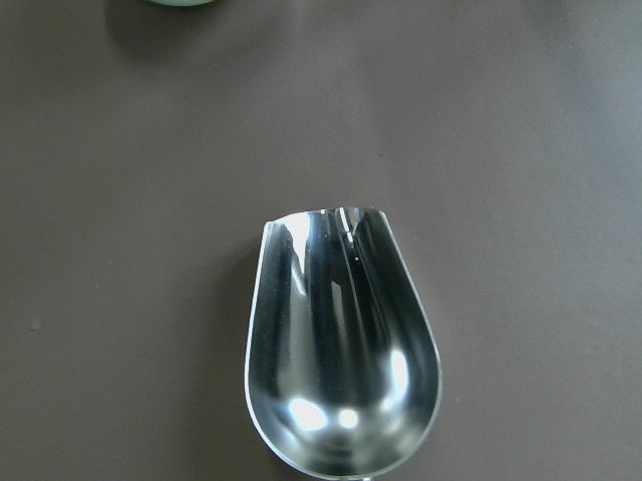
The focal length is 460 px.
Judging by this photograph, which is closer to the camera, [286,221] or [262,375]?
[262,375]

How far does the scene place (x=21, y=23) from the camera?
0.331 m

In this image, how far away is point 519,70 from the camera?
0.298 meters

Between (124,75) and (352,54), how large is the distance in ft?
0.511

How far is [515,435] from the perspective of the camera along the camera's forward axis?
0.845ft

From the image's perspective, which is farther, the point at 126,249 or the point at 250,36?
the point at 250,36

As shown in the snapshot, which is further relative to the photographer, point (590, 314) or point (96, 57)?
point (96, 57)

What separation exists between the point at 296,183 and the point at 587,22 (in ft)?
0.713

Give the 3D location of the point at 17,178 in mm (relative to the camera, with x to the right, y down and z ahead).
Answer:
(-203, -40, 308)

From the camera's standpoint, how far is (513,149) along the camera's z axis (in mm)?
288

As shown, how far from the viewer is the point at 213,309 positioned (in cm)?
28.2

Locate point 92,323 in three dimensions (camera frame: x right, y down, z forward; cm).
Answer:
(-14.1, 5.2, 28.6)

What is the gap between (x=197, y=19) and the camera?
1.056ft

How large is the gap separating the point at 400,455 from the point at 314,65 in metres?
0.243

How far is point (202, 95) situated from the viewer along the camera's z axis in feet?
1.018

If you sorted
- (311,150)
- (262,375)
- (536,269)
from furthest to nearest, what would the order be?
(311,150)
(536,269)
(262,375)

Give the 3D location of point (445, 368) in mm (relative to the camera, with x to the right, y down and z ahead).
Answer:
(71, 74, 267)

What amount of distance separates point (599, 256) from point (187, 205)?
0.828ft

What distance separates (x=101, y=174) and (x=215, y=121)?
0.082 meters

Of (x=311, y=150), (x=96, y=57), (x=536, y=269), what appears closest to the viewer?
(x=536, y=269)

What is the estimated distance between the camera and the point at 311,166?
0.969 feet

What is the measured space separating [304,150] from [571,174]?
6.50 inches

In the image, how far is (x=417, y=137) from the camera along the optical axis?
29.4 cm
